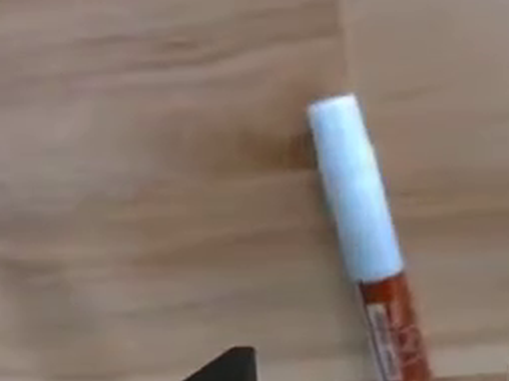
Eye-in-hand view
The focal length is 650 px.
**Could you tell me the width of the white cap? (Unit: meters)**
0.010 m.

**How long is the white cap in reality?
A. 0.004 m B. 0.033 m C. 0.007 m D. 0.016 m**
B

**distance camera the white cap
A. 0.205 m B. 0.368 m C. 0.064 m D. 0.114 m**
D

